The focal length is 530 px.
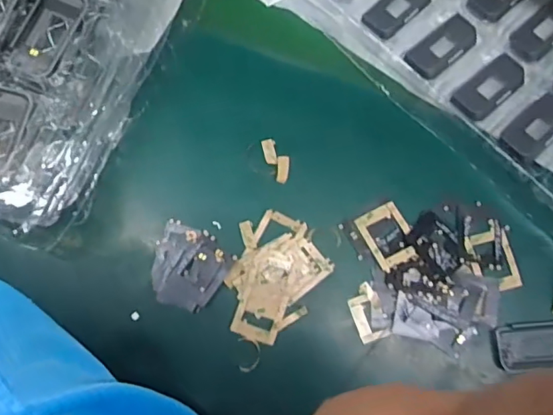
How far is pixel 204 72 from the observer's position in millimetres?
502

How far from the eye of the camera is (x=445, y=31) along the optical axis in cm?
51.6

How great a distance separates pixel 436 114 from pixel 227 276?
9.68 inches

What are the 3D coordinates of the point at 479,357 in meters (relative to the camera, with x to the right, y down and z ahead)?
(0.175, 0.129, 0.456)

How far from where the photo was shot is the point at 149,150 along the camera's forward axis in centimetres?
50.5

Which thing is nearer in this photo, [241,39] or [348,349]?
[348,349]

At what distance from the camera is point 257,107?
499 millimetres

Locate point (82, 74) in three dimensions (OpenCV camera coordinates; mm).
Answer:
(-150, -102, 403)

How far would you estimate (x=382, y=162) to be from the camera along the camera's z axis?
1.607ft

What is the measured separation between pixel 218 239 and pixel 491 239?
0.799 feet

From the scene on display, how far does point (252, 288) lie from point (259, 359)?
2.38 inches

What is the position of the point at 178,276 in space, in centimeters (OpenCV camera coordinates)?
(-8.6, 6.0, 46.0)

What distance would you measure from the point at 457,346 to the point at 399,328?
0.05m

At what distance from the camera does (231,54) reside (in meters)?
0.50

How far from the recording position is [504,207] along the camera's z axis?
48.1 cm

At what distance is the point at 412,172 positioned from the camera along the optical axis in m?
0.48

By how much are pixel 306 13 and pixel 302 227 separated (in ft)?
0.72

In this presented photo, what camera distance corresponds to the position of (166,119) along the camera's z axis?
505 mm

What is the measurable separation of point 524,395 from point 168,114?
41.9 cm
